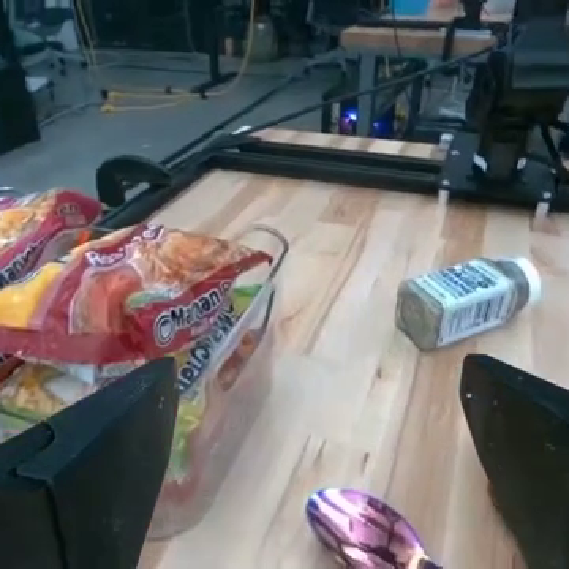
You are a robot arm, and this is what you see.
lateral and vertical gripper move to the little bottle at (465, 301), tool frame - right 12.2 cm, then down 7.9 cm
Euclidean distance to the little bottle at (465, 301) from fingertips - 28.8 cm
